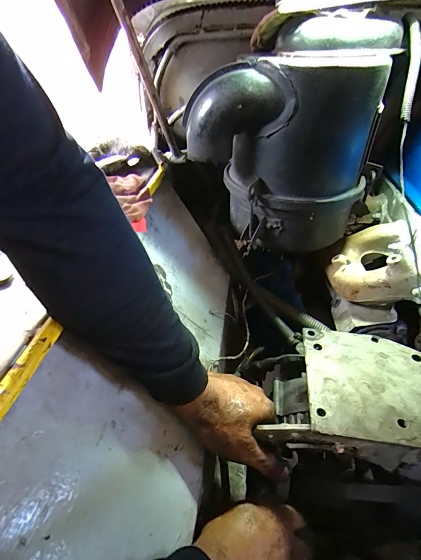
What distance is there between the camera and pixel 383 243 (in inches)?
21.49

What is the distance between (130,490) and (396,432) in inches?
10.04

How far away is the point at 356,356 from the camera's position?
391 millimetres

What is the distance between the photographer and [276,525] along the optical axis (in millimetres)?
324

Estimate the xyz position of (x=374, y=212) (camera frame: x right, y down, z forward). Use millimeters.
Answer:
(319, -131, 633)

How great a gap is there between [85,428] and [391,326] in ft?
1.375

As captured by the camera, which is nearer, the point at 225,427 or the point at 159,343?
the point at 159,343

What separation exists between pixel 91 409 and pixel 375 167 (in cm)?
51.9

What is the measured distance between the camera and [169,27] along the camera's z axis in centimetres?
58.3

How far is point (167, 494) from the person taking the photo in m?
0.307

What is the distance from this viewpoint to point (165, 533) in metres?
0.289

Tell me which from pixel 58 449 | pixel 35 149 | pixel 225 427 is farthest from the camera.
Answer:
pixel 225 427

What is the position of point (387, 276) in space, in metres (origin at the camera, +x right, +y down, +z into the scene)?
(0.246, -0.005, 0.453)

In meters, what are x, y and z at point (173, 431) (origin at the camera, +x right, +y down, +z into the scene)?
(-0.039, 0.161, 0.346)

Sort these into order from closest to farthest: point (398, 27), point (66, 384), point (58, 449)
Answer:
point (58, 449), point (66, 384), point (398, 27)

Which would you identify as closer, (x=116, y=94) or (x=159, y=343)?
(x=159, y=343)

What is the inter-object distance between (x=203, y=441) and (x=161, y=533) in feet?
0.278

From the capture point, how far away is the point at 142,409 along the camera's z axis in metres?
0.331

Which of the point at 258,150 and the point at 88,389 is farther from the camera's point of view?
the point at 258,150

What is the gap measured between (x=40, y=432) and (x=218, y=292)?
35.0cm

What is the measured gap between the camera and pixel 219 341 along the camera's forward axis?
48.6cm

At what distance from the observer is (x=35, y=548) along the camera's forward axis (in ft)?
0.711

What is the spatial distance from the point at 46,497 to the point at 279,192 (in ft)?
1.390
